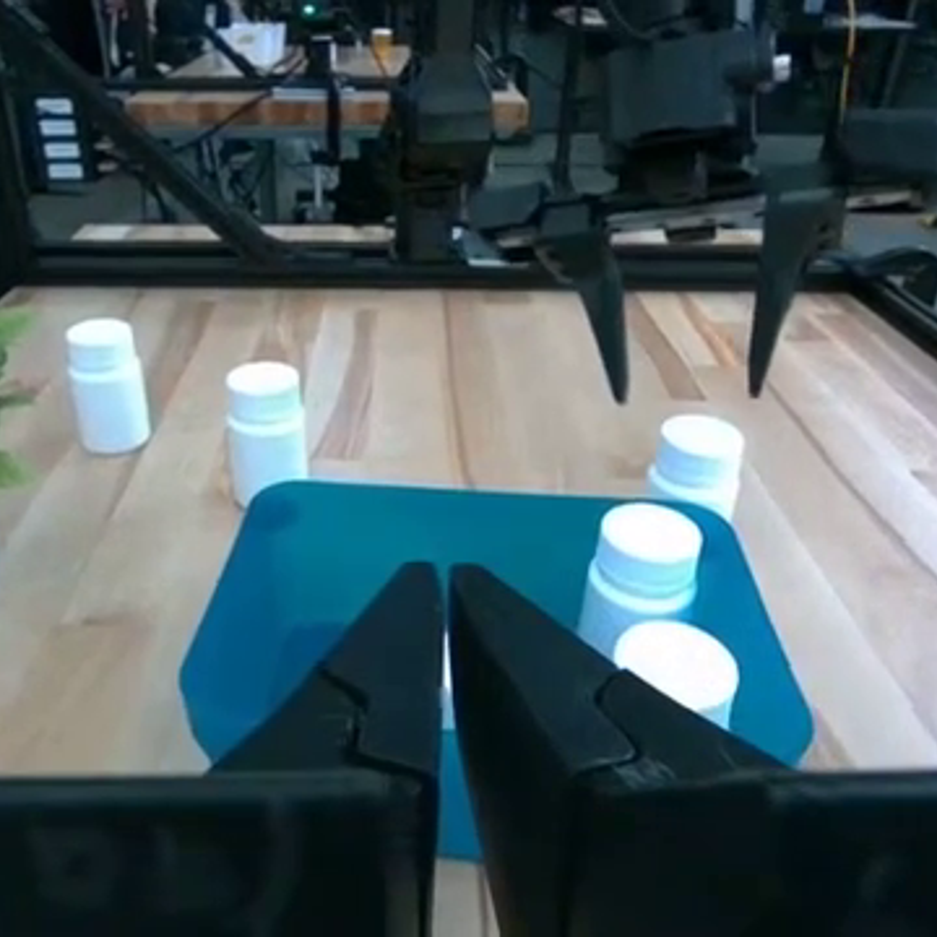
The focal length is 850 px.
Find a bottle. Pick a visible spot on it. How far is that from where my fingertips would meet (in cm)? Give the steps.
Where the fingertips would meet: pixel (461, 606), depth ~ 10.9 cm
Bottle: pixel (693, 467), depth ~ 36.4 cm
Forward = object depth - fingertip depth = 36.4 - 10.9 = 25.5 cm
Right of the fingertips ~ 12.5 cm
Down from the fingertips ~ -1.6 cm
Distance = sqrt(forward**2 + right**2 + down**2) = sqrt(25.5**2 + 12.5**2 + (-1.6)**2) = 28.4 cm
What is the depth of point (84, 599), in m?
0.386
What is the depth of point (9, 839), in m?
0.033
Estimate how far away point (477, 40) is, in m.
0.641
